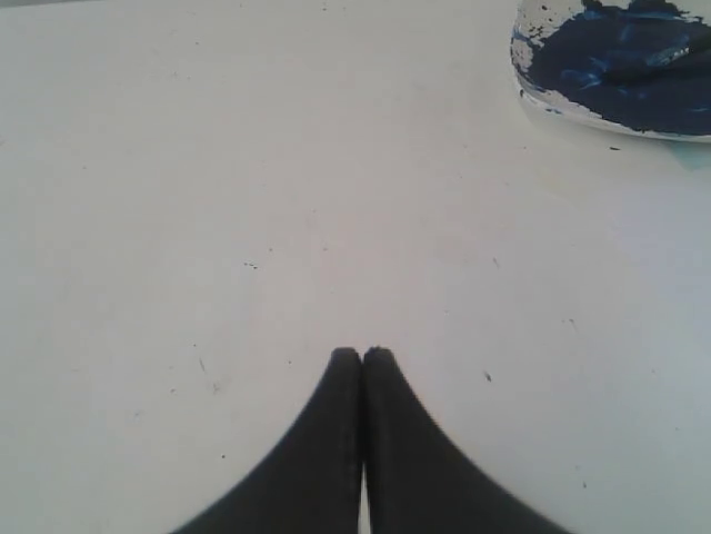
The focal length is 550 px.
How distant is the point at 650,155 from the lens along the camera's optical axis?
384mm

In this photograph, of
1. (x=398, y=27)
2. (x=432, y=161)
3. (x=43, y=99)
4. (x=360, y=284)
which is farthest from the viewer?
(x=398, y=27)

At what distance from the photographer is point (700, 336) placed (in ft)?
0.894

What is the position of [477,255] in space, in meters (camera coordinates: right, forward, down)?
(0.072, 0.320, 0.008)

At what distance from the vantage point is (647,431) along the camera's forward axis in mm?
238

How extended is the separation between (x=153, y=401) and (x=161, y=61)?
0.354 m

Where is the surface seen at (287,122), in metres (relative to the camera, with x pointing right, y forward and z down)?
(-0.052, 0.429, -0.093)

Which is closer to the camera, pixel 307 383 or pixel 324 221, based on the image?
pixel 307 383

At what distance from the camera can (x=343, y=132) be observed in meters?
0.416

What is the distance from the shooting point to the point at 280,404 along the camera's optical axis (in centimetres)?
25.2

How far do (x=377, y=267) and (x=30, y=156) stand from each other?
0.918 feet

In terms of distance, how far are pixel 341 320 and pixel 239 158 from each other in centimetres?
16.9

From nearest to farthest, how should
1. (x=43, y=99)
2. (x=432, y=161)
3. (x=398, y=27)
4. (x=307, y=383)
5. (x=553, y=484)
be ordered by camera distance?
(x=553, y=484)
(x=307, y=383)
(x=432, y=161)
(x=43, y=99)
(x=398, y=27)

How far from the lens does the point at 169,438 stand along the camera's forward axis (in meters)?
0.242

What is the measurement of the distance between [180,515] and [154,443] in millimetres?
36

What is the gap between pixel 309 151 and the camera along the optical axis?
40.1 centimetres

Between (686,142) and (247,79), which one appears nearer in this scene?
(686,142)

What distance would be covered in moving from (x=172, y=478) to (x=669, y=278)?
26.9 cm

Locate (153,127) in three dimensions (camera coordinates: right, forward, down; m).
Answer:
(-0.156, 0.430, -0.090)

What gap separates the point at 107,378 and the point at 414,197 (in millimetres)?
208

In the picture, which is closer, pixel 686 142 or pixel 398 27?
pixel 686 142

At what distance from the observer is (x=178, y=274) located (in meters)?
0.316

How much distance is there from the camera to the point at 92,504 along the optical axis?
223mm
